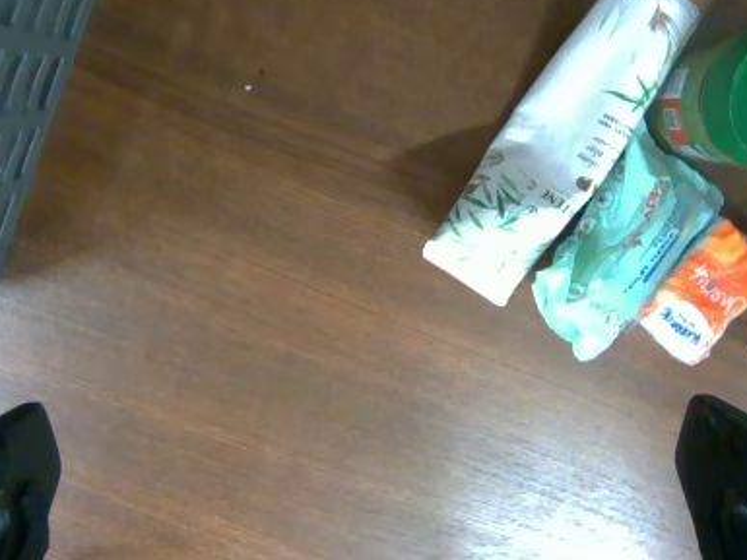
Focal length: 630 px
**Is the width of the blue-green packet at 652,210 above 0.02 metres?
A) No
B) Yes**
B

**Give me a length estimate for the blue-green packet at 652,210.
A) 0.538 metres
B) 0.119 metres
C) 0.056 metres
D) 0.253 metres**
B

